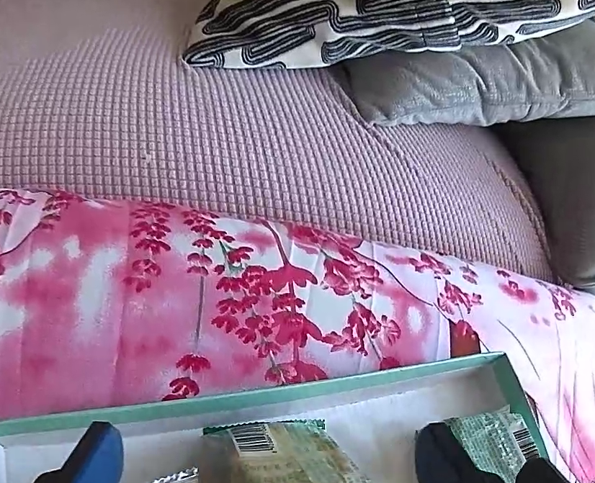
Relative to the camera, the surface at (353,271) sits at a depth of 10.9 inches.
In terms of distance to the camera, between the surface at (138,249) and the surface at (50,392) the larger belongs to the surface at (138,249).
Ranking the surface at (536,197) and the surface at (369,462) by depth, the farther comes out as the surface at (536,197).
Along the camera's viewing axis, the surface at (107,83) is 12.3 inches out.
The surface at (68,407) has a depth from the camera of 6.7 inches.
